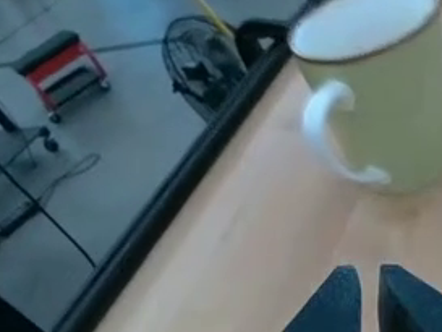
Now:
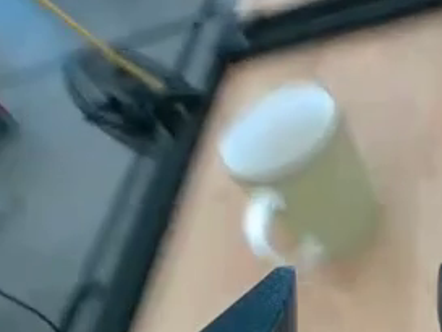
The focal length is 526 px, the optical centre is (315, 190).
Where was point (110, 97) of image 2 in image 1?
[200, 66]
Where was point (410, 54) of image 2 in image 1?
out of view
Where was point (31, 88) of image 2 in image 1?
[132, 57]
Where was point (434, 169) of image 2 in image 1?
out of view
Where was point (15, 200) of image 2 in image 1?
[94, 154]
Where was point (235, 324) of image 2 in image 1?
on the gripper
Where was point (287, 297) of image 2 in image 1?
on the gripper
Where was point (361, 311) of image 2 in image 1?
[416, 250]
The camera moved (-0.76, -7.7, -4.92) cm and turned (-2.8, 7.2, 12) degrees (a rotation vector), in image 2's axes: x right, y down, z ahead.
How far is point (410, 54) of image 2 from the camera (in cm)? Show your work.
Same point in image 1: out of view, so can't triangulate
Depth ≈ 54.3 cm
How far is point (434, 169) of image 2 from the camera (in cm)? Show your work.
Same point in image 1: out of view, so can't triangulate
Depth ≈ 43.8 cm
